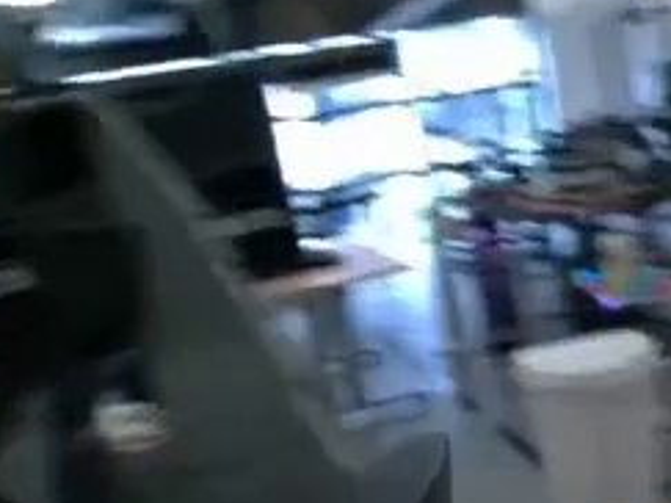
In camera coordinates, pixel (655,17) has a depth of 5.19 m.
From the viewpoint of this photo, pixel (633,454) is 2.85 m away.
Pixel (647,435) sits 2.88 m from the camera.
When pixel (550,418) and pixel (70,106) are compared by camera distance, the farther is pixel (550,418).
